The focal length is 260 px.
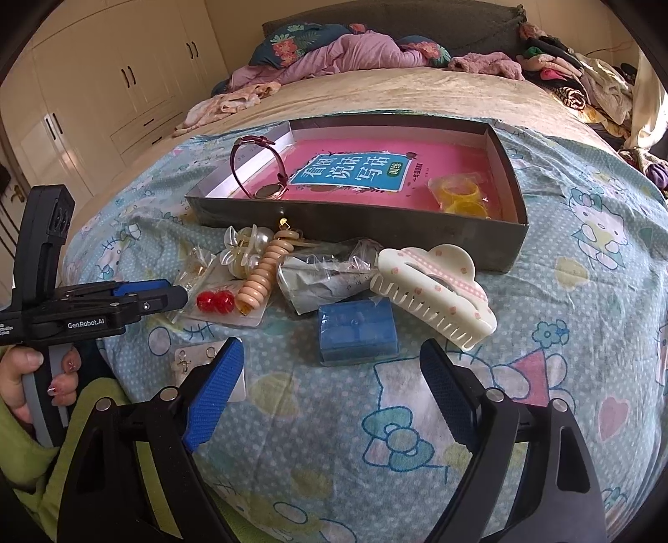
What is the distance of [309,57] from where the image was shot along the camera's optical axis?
3.516 ft

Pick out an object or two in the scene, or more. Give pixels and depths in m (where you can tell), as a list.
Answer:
- maroon watch (267,176): 0.297 m
- dark open box (359,226): 0.170 m
- orange spiral hair tie (261,278)
- small earring card (196,359)
- blue box (357,332): 0.128 m

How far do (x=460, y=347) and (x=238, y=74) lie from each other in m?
1.612

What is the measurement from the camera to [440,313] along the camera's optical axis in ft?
0.406

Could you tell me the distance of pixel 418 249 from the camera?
5.65 inches

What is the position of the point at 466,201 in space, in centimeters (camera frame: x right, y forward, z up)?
(10.3, 17.1, 5.6)

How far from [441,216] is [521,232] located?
0.170 feet

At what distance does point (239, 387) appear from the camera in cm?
13.5

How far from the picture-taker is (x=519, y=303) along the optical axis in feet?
0.430

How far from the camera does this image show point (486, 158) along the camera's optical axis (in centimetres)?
24.6

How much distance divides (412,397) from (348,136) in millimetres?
341

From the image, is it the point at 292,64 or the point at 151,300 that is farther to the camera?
the point at 292,64

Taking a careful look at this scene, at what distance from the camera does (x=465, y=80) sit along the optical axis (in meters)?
0.674

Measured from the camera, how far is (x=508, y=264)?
14.2cm

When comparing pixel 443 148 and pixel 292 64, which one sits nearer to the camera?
pixel 443 148

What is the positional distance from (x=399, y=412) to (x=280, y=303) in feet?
0.341

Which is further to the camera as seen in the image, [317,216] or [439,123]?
[439,123]

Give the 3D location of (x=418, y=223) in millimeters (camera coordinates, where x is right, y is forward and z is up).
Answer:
(53, 148, 31)
